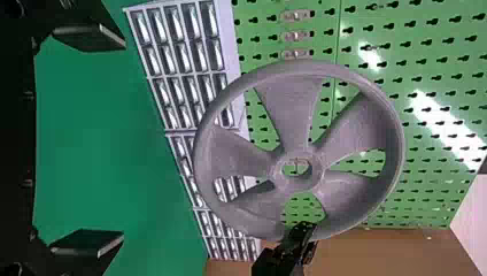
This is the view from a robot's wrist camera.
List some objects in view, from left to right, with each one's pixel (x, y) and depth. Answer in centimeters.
- green pegboard: [303, 206], 105.0 cm
- green pegboard: [428, 56], 65.8 cm

